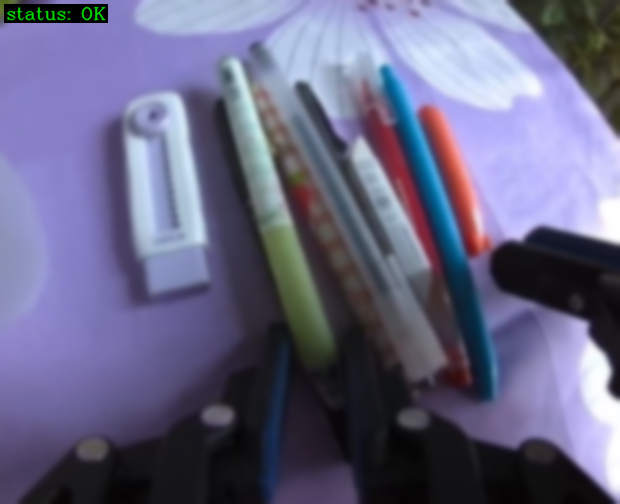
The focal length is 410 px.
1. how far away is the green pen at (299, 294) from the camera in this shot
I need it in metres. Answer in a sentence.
It's about 0.120 m away.
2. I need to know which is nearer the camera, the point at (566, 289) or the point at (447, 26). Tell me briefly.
Closer: the point at (566, 289)
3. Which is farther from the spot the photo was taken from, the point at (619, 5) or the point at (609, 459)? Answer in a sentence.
The point at (619, 5) sits farther back.
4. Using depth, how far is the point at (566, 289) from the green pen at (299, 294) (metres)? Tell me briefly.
Straight line: 0.082 m.
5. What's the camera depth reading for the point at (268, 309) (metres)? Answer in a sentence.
That's 0.133 m.
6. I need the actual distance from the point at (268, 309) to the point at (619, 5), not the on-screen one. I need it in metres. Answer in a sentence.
I'd say 0.509 m.
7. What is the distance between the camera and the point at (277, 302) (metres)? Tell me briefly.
0.134 m from the camera.
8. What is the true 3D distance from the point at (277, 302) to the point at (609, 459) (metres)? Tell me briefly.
Looks like 0.158 m.
